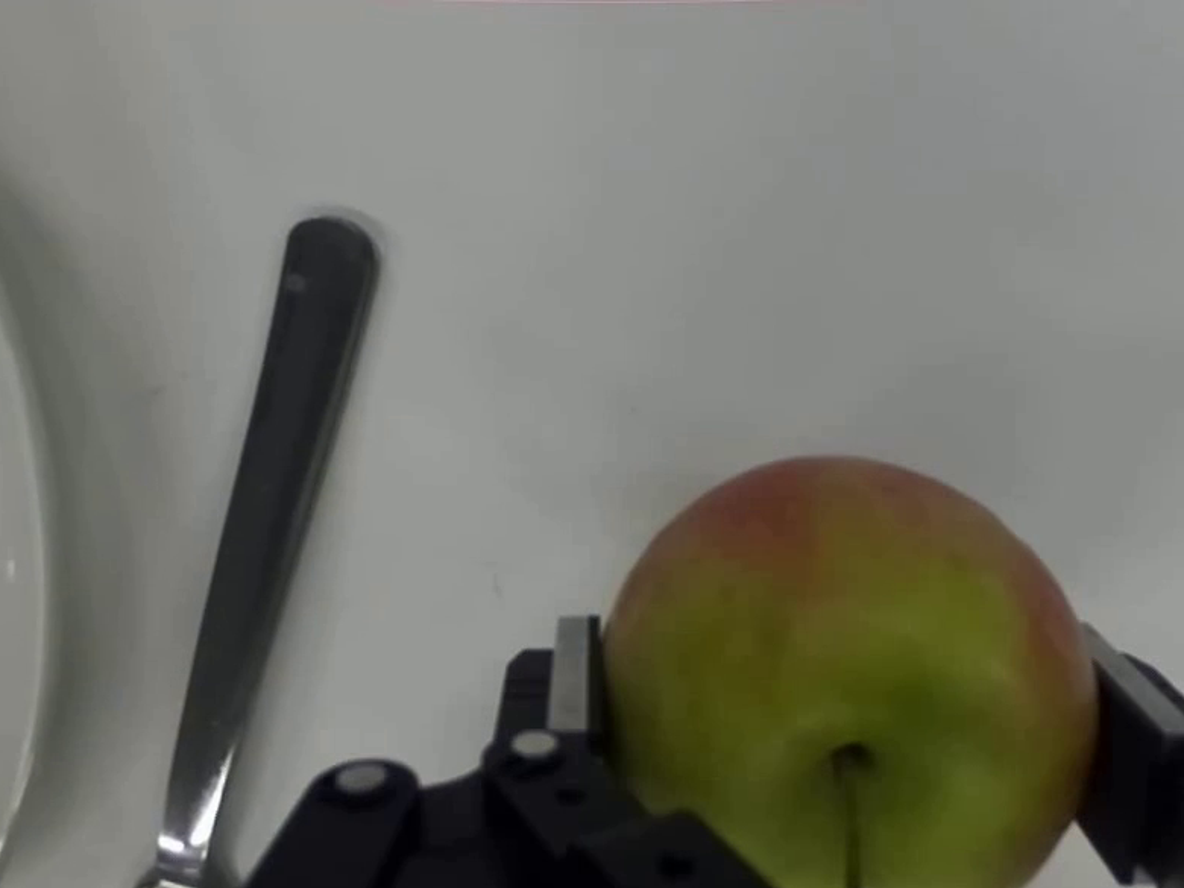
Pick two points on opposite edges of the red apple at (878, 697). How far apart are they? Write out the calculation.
Actual span ≈ 6.7 cm
Edges: (648, 548), (1069, 820)
Apparent span = √((1069 − 648)² + (820 − 548)²) = 501 px
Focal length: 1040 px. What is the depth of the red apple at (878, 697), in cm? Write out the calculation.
Depth = focal length × actual span / apparent span = 1040 × 6.7 / 501 = 13.9 cm
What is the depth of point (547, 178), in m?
0.168
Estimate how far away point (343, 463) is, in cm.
18.1
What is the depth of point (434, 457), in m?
0.180
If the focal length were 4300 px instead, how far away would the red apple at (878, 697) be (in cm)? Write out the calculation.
Depth = focal length × actual span / apparent span = 4300 × 6.7 / 501 = 57.5 cm
